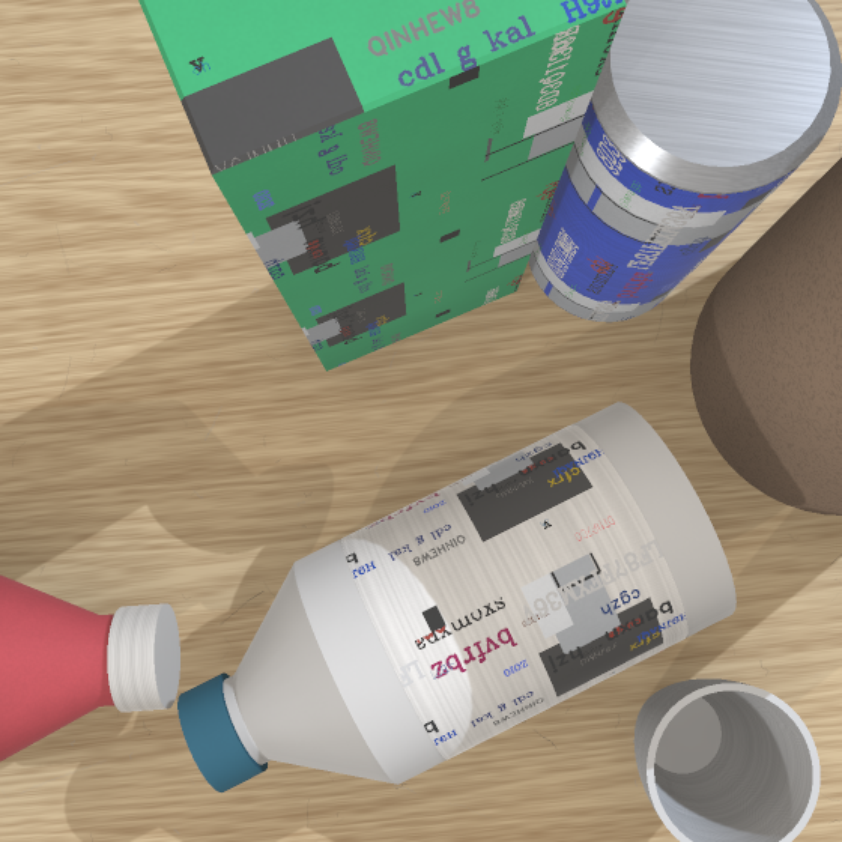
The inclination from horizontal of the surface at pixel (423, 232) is 90 deg.
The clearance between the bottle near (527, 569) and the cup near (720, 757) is 1.1 cm.
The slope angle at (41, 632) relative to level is 42 deg.
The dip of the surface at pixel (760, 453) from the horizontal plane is 88 deg.
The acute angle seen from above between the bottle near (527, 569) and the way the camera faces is 65 deg.
